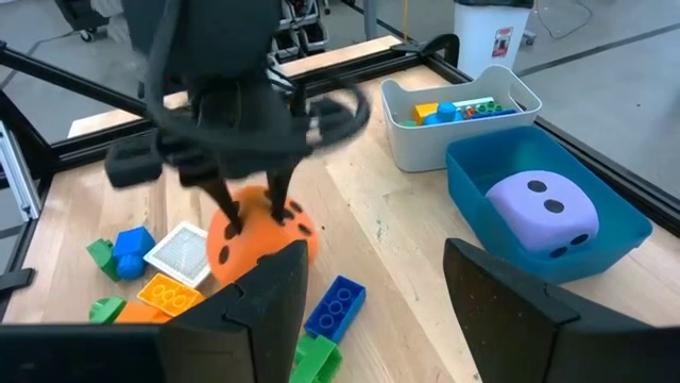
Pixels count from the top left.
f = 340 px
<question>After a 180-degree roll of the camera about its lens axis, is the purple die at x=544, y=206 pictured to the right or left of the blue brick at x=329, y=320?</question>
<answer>left</answer>
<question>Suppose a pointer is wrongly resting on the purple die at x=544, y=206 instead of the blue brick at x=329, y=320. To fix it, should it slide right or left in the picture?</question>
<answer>left</answer>
